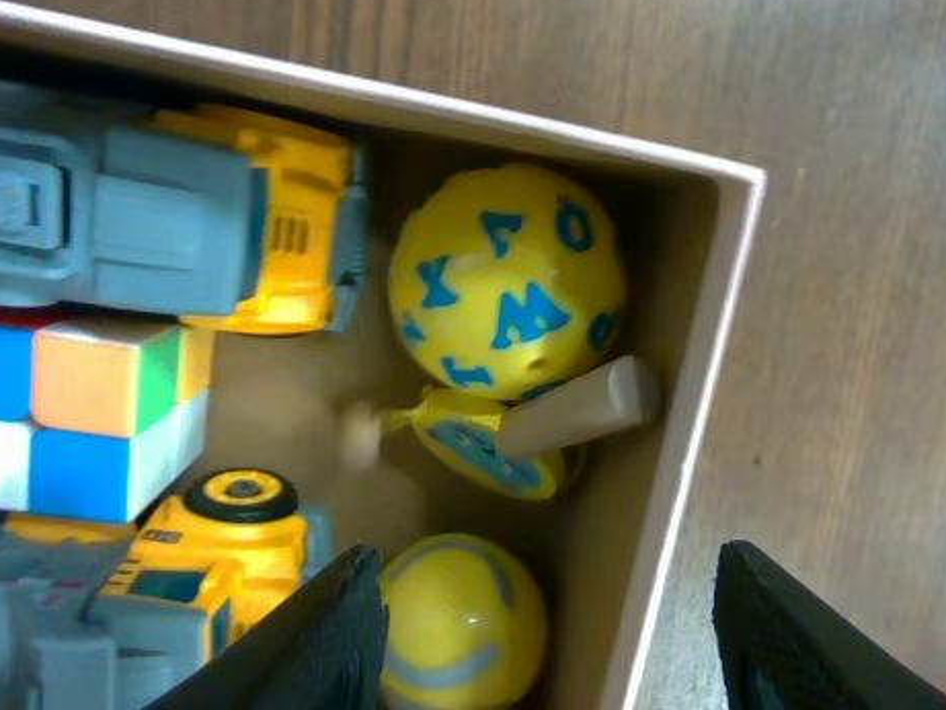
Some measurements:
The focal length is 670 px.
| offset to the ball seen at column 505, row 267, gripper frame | Left 11 mm, up 18 mm and forward 81 mm |
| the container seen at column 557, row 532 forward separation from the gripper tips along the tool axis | 113 mm |
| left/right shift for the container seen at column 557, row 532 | Right 1 mm |
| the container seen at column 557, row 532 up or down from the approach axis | Down |
